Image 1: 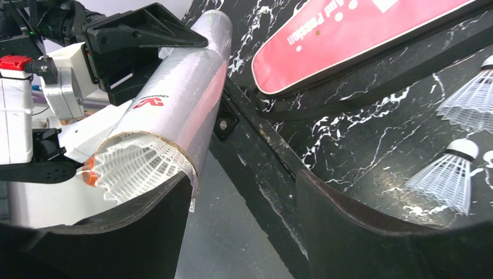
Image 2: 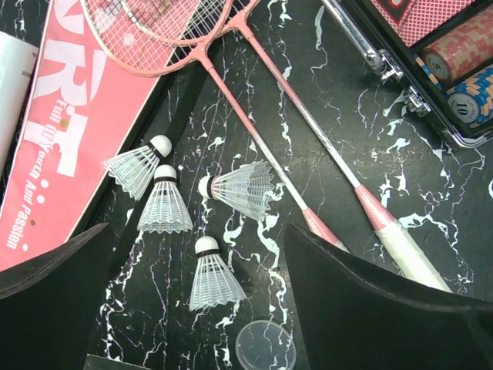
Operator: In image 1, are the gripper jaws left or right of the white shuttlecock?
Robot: left
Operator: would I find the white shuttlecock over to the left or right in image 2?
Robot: left
